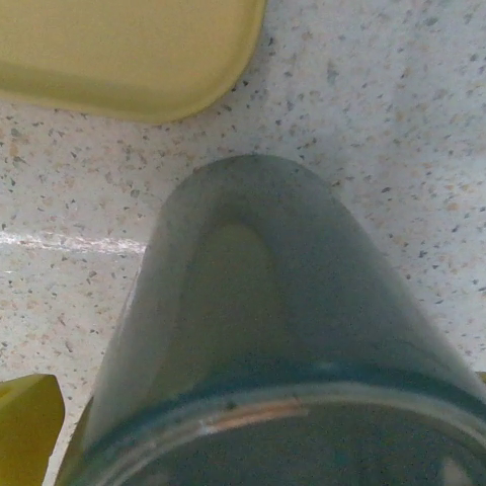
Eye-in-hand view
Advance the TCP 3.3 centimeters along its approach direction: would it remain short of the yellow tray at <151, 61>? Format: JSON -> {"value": true}
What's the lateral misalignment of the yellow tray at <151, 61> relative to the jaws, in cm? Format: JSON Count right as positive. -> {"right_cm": -3.5}
